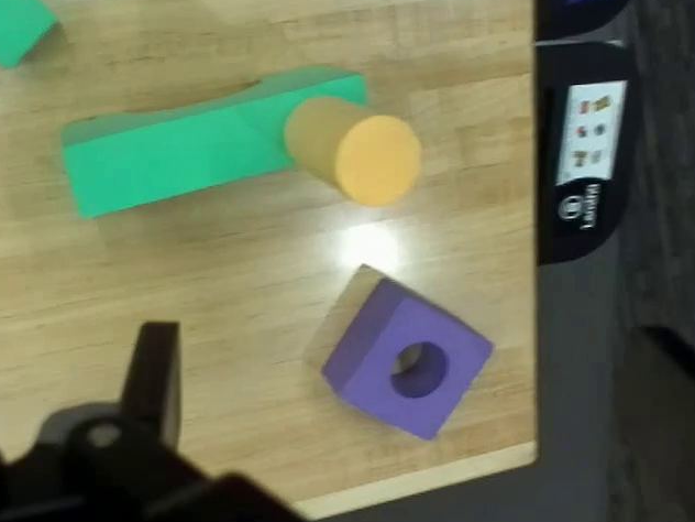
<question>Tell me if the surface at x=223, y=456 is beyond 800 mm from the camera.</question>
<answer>No.</answer>
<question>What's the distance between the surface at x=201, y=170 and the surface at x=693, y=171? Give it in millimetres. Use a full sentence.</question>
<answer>The straight-line distance between the surface at x=201, y=170 and the surface at x=693, y=171 is 1682 mm.</answer>
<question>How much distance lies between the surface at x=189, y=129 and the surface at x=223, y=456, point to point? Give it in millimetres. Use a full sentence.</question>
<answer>The straight-line distance between the surface at x=189, y=129 and the surface at x=223, y=456 is 235 mm.</answer>
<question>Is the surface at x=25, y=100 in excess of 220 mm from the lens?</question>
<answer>Yes.</answer>
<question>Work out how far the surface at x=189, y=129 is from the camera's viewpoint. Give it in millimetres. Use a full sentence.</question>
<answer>From the viewpoint of this photo, the surface at x=189, y=129 is 381 mm away.</answer>
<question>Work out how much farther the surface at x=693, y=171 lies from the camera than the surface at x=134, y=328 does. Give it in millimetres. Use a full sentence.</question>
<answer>Behind the surface at x=134, y=328, at a greater camera distance, sits the surface at x=693, y=171, by 1376 mm.</answer>
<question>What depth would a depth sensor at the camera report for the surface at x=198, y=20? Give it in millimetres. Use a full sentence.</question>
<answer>Looking through the camera, the surface at x=198, y=20 is about 442 mm away.</answer>
